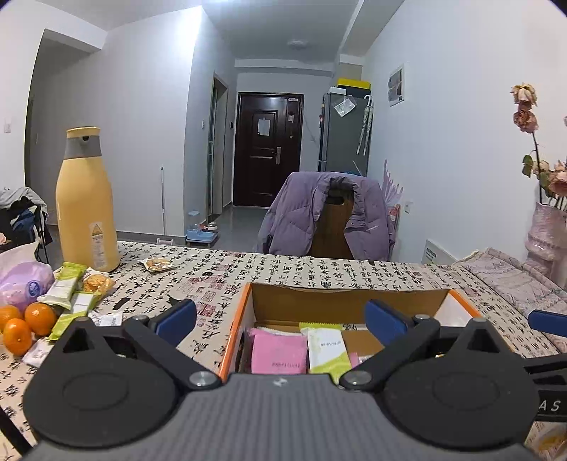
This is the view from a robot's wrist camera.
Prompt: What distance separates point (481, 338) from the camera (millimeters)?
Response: 73

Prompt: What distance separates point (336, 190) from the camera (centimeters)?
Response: 116.1

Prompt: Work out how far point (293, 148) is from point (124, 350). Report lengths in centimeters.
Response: 468.5

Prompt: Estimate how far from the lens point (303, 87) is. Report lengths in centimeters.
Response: 410.9

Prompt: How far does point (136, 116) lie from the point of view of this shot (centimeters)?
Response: 232.0

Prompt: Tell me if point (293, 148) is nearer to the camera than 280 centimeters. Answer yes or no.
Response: No

